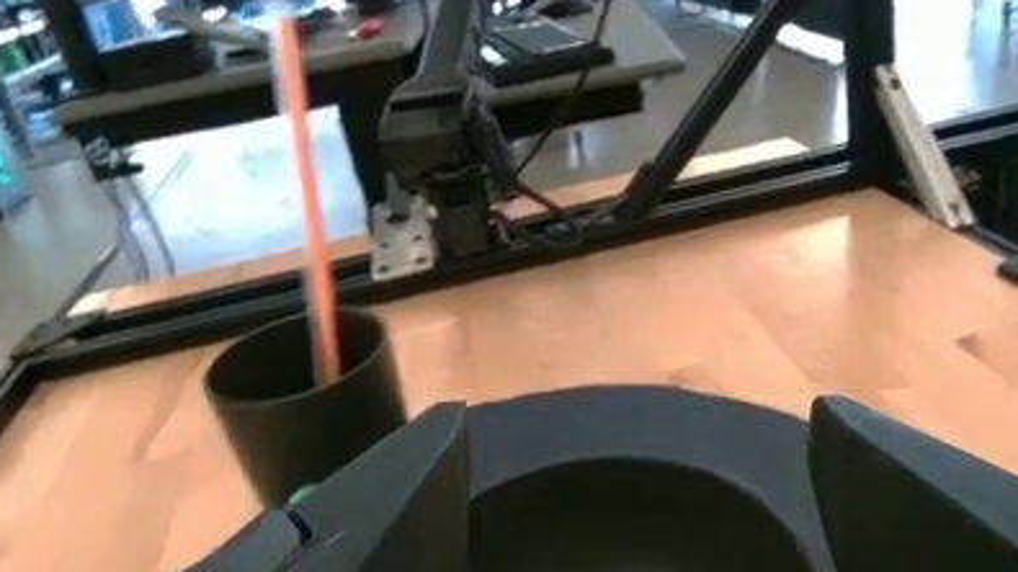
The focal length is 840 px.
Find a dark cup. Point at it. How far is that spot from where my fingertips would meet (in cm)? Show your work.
Where the fingertips would meet: at (633, 427), depth ≈ 11.0 cm
Dark cup: at (300, 426), depth ≈ 31.0 cm
Forward = object depth − fingertip depth = 31.0 − 11.0 = 20.0 cm
Right of the fingertips ≈ -10.5 cm
Down from the fingertips ≈ 3.5 cm
Straight-line distance = √(forward² + right² + down²) = √(20.0² + (-10.5)² + 3.5²) = 22.9 cm
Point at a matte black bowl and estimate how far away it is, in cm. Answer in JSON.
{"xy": [632, 555], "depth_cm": 33.2}
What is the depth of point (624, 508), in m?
0.333
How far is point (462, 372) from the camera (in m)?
0.565
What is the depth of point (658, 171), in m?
0.689
